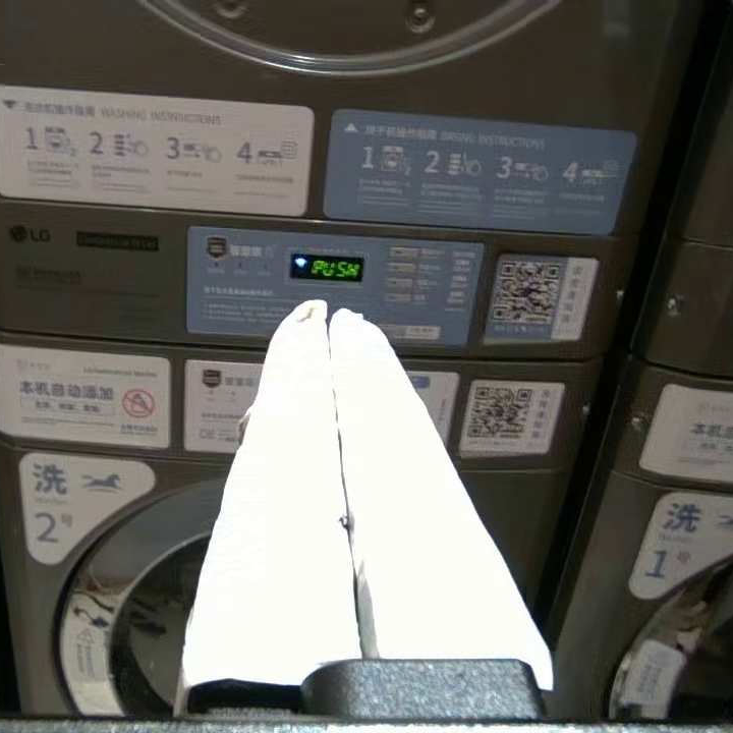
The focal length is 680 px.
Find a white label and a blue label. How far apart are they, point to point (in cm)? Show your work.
White label: at (91, 146), depth ≈ 59.5 cm
Blue label: at (444, 171), depth ≈ 60.8 cm
Difference across the image ≈ 31.6 cm
Depth difference = 60.8 - 59.5 = 1.3 cm
Total distance = sqrt(difference across the image^2 + depth difference^2) = sqrt(31.6^2 + 1.3^2) = 31.6 cm
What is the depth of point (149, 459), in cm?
72.5
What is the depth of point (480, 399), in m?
0.710
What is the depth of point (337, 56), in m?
0.573
